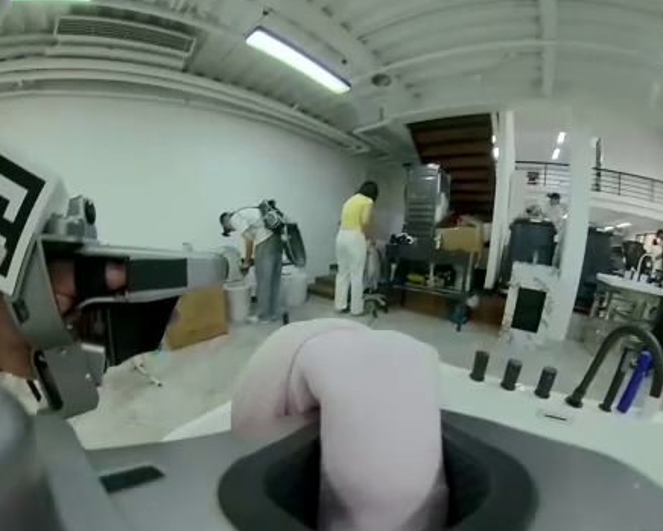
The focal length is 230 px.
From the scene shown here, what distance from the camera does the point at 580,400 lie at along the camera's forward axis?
0.319 metres

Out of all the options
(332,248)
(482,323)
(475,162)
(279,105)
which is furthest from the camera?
(332,248)

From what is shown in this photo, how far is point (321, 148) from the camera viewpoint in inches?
151.22

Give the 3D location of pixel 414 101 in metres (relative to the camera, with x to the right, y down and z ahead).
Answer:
(0.988, -2.234, 2.628)

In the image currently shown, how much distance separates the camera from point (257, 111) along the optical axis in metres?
2.807

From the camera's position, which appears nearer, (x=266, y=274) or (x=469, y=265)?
(x=469, y=265)

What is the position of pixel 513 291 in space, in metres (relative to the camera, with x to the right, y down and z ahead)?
(1.705, 0.211, 1.727)

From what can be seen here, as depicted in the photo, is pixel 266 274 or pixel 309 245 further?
pixel 309 245

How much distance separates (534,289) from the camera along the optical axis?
158.7cm

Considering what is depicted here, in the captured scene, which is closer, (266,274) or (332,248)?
(266,274)

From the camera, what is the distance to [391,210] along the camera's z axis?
5.278 meters

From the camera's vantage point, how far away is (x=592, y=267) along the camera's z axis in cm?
156.6

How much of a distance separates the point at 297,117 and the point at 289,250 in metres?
1.955

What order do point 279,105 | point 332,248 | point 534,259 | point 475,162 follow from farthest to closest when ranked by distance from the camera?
point 332,248 → point 475,162 → point 279,105 → point 534,259

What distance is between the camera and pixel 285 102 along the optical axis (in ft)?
10.065

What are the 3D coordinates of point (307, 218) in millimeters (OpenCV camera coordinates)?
(-399, -783, 3876)

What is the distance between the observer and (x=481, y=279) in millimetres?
2649

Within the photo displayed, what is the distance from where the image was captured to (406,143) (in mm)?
3785

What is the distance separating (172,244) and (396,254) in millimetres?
2588

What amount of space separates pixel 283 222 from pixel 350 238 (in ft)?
2.422

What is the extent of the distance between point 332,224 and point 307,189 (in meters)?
0.807

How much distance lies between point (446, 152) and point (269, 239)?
3.004 meters

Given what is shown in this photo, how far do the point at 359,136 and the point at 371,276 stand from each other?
7.804 ft
